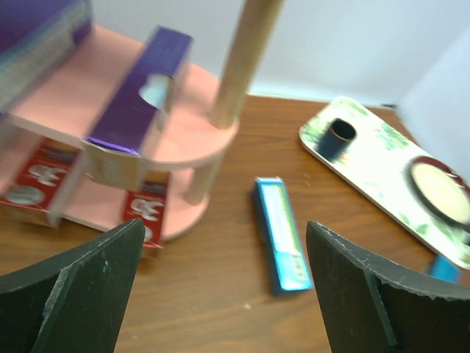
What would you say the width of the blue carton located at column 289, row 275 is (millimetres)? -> About 56 mm.
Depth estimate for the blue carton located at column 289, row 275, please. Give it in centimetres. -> Roughly 41 cm.
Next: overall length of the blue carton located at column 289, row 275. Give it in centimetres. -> About 19 cm, I think.
